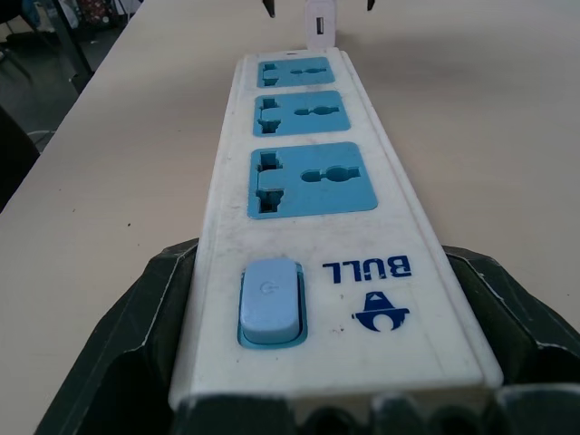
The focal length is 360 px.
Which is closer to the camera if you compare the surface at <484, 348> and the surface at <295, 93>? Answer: surface at <484, 348>
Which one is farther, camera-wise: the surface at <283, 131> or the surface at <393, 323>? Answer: surface at <283, 131>
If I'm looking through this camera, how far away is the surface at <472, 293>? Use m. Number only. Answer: 0.071
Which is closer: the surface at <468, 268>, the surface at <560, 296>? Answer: surface at <468, 268>
